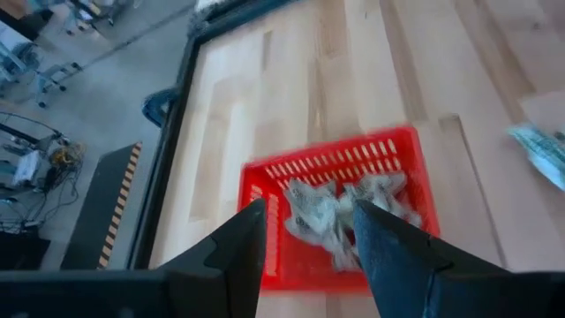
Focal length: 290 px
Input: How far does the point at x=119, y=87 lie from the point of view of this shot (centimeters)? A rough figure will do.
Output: About 266 cm.
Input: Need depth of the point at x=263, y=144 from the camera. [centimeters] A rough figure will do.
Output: It's about 35 cm away.
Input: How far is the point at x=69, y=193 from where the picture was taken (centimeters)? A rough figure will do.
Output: 223 cm, roughly.
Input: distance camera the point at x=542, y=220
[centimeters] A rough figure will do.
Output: The point at x=542, y=220 sits about 19 cm away.
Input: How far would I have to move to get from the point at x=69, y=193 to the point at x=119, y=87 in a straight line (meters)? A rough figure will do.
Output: The distance is about 1.05 m.
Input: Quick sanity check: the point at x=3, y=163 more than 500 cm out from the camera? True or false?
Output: false
